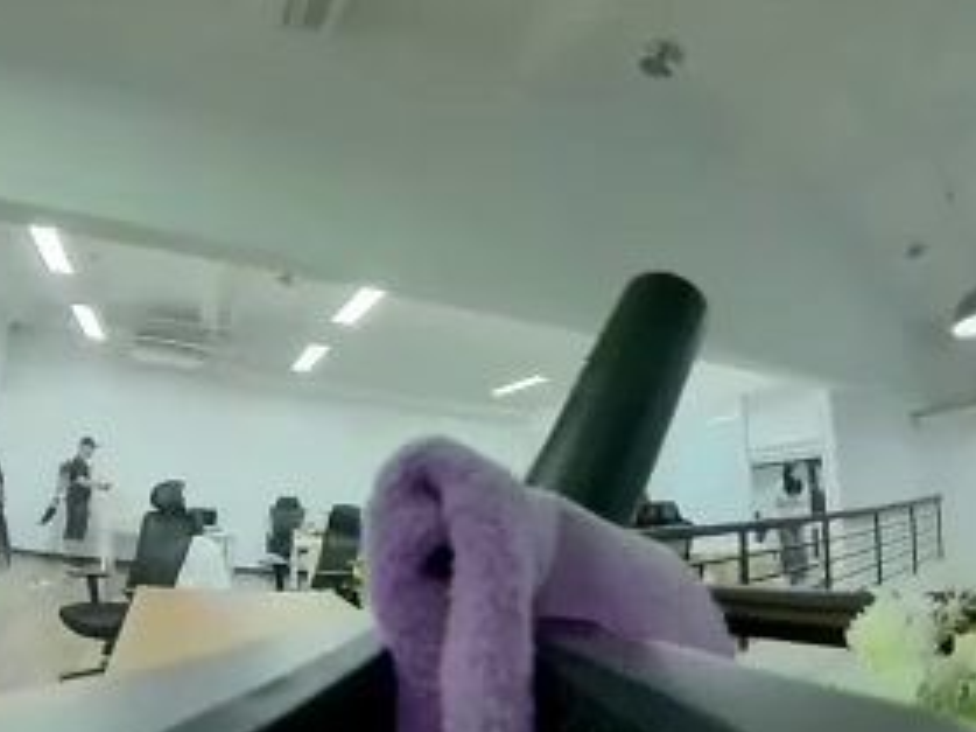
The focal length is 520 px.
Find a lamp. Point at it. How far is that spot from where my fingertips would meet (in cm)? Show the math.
Where the fingertips would meet: at (428, 592), depth: about 10.7 cm
Lamp: at (620, 390), depth: about 19.5 cm
Ahead = object depth - fingertip depth = 19.5 - 10.7 = 8.8 cm
Right of the fingertips: about 6.8 cm
Down from the fingertips: about -3.5 cm
Straight-line distance = sqrt(ahead^2 + right^2 + down^2) = sqrt(8.8^2 + 6.8^2 + (-3.5)^2) = 11.7 cm
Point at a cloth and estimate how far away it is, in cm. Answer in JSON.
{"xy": [463, 656], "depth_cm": 7.4}
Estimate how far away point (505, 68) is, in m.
2.729
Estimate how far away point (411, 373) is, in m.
5.927
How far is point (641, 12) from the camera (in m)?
2.288
